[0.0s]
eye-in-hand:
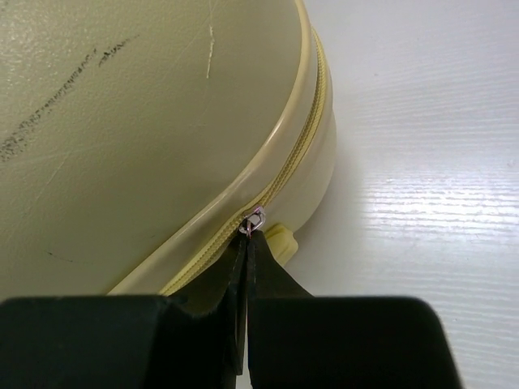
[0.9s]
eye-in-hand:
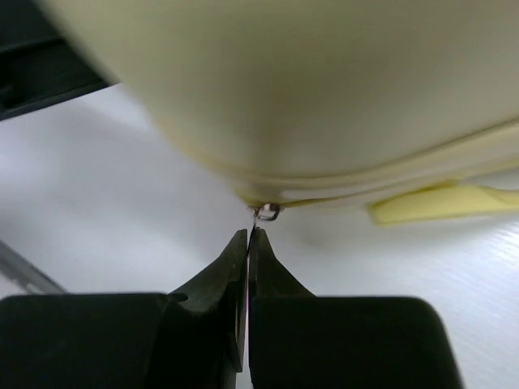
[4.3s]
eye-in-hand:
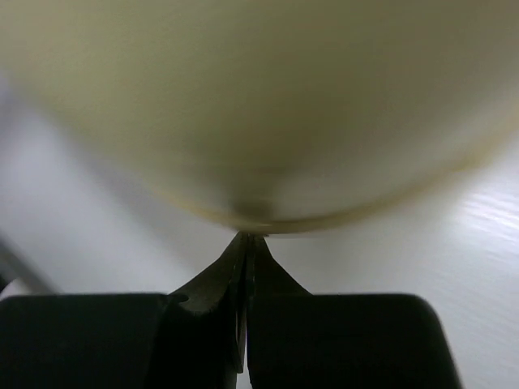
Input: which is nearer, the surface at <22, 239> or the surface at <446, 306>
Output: surface at <446, 306>
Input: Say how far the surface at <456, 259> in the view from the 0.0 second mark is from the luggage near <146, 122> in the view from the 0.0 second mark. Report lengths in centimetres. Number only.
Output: 21.1
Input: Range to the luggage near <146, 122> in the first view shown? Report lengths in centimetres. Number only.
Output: 10.3
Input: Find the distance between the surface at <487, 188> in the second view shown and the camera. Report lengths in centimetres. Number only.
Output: 20.7
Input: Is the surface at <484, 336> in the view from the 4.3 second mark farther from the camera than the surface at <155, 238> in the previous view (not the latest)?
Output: Nope.
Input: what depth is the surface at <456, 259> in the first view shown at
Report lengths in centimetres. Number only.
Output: 21.3
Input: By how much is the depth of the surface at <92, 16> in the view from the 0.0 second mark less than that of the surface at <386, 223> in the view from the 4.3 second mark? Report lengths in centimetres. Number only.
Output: 12.7
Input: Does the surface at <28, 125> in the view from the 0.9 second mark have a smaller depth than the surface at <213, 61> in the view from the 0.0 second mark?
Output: Nope.
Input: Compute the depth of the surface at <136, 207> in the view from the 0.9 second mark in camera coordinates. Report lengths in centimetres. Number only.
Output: 28.7
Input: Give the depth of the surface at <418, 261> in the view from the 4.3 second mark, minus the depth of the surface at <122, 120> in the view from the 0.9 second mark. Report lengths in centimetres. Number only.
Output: -10.5
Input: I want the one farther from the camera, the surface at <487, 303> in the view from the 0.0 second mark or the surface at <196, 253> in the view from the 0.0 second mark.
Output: surface at <487, 303> in the view from the 0.0 second mark
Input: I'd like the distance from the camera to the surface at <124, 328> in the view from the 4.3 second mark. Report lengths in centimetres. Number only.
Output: 3.3
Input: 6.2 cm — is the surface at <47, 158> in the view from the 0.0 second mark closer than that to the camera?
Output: Nope.
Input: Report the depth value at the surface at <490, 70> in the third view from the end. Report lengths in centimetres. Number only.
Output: 24.8
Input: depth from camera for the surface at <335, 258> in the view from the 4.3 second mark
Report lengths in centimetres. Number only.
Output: 22.7
